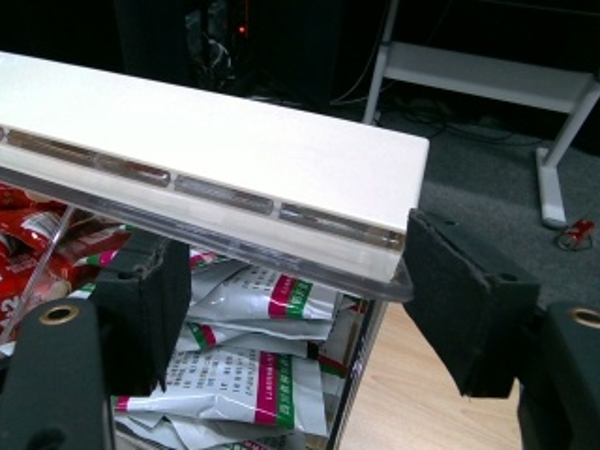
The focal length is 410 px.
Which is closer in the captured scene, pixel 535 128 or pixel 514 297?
pixel 514 297

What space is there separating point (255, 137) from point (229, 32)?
1806mm

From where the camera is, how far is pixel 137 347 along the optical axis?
72 mm

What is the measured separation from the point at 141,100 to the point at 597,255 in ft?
5.250

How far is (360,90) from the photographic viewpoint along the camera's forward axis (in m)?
1.920

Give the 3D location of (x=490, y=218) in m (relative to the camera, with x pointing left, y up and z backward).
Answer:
(-0.660, 0.023, -1.484)

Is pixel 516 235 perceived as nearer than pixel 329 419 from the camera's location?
No

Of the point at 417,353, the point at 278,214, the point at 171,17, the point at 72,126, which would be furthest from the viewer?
the point at 171,17

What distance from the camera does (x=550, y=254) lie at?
54.39 inches

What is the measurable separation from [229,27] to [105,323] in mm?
1918

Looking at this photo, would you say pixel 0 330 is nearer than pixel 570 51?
Yes

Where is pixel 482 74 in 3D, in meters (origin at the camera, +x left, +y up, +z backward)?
(-0.685, 0.570, -1.598)

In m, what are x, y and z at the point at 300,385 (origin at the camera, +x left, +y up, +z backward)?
(0.000, -0.061, -0.155)

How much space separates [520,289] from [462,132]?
6.555ft

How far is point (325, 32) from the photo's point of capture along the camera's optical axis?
1.467 m

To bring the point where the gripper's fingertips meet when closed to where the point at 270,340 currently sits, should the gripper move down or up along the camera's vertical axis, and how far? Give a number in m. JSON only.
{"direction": "down", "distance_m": 0.039}

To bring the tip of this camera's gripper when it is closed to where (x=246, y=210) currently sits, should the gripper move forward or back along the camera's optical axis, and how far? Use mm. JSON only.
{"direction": "forward", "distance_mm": 39}

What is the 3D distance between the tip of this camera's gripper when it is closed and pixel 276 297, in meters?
0.047

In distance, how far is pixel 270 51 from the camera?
1.720 meters

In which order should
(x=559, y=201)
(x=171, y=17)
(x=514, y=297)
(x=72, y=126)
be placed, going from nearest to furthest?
(x=514, y=297), (x=72, y=126), (x=171, y=17), (x=559, y=201)

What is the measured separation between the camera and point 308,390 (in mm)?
154

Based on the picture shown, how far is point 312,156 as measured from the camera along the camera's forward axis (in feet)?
0.544

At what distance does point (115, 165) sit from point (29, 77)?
9.5 cm

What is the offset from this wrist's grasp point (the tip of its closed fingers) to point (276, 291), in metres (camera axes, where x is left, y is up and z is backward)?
(0.008, -0.017, -0.043)

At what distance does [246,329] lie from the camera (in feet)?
0.512

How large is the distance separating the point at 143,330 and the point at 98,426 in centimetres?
2.8

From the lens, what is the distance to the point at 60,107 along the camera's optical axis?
183 mm
